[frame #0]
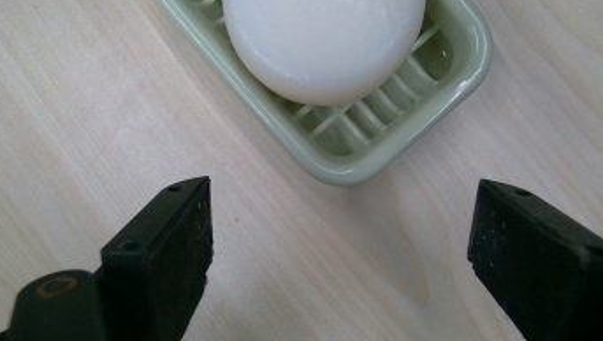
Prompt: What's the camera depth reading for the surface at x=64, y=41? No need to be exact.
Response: 17 cm.

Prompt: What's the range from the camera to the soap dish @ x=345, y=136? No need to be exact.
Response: 16 cm.

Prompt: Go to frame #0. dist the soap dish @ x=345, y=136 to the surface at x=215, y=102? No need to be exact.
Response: 6 cm.

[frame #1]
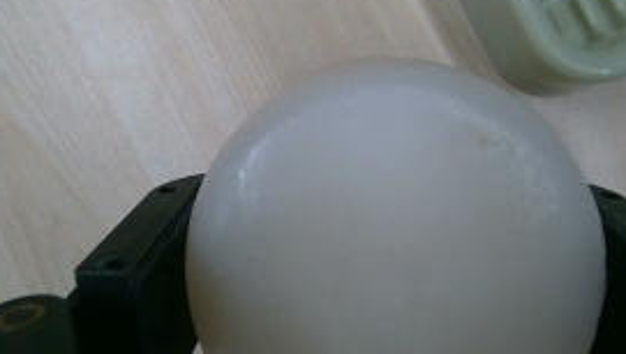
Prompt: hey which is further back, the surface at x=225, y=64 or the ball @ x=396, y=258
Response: The surface at x=225, y=64.

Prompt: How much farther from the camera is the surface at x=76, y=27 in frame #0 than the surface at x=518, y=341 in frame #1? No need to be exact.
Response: 10 cm.

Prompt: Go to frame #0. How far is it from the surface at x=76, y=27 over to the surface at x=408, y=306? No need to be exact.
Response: 20 cm.

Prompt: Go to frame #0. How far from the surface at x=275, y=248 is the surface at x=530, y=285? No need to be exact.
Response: 12 cm.

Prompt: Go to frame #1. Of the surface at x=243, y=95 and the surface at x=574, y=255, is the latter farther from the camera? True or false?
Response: False.

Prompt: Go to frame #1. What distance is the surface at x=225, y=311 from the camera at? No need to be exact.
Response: 8 cm.

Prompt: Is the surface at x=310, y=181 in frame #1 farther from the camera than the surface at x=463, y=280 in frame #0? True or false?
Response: False.

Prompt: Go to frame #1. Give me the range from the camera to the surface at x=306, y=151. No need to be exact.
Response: 7 cm.

